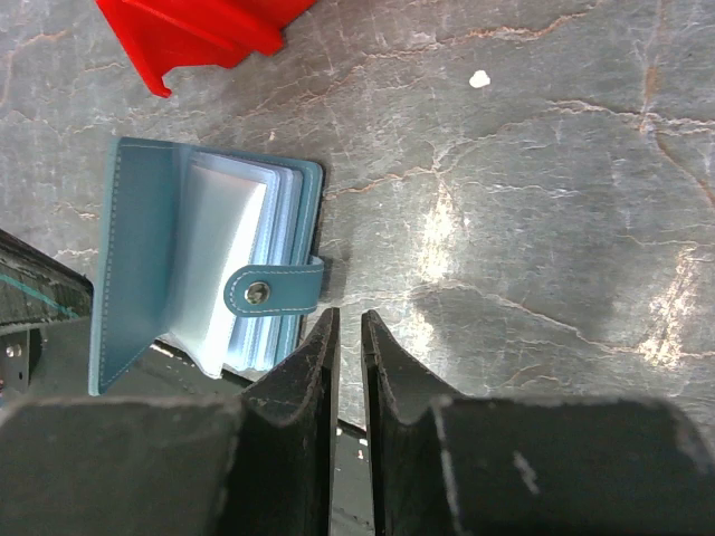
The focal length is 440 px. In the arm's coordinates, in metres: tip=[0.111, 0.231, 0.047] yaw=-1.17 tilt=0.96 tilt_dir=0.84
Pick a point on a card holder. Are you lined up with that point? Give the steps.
Card holder: pixel (209, 270)
Where the gripper would land if lowered vertically: (398, 307)
Error right in the picture ~ -0.074 m
Error up in the picture ~ 0.015 m
Picture right, in the arm's axes = (cos(yaw), sin(yaw)) = (cos(-1.17), sin(-1.17)) = (0.390, -0.921)
Picture up, in the arm's axes = (-sin(yaw), cos(yaw)) = (0.921, 0.390)
Move = error right * picture right + error up * picture up = -0.074 * (0.390, -0.921) + 0.015 * (0.921, 0.390) = (-0.015, 0.074) m
Goal = tip + move = (0.111, 0.231) + (-0.015, 0.074) = (0.096, 0.305) m
Length of the move = sqrt((-0.015)**2 + 0.074**2) = 0.076 m
Lined up (within 0.02 m)? 0.076 >= 0.02, so no
